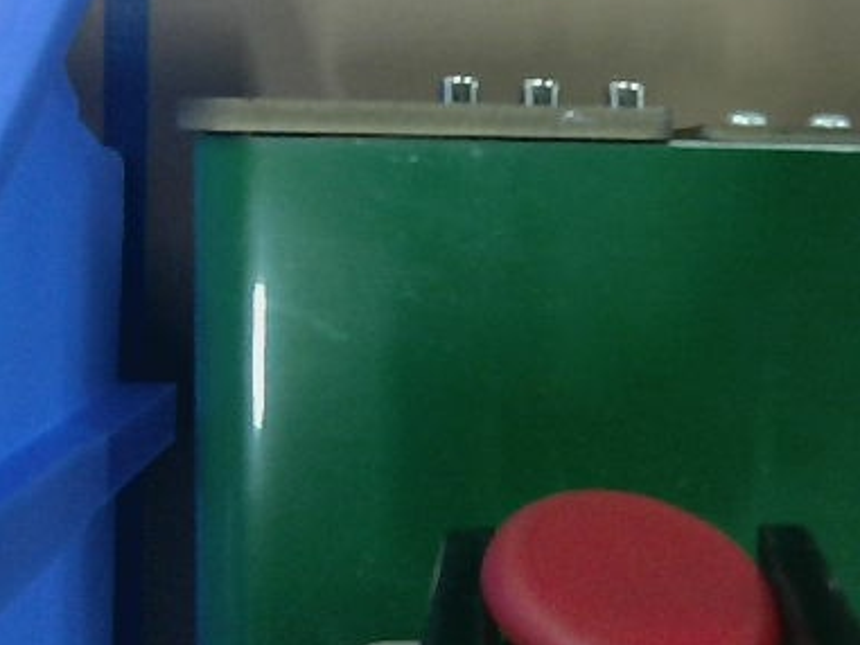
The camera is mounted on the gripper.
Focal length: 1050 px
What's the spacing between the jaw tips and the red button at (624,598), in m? 0.030 meters.
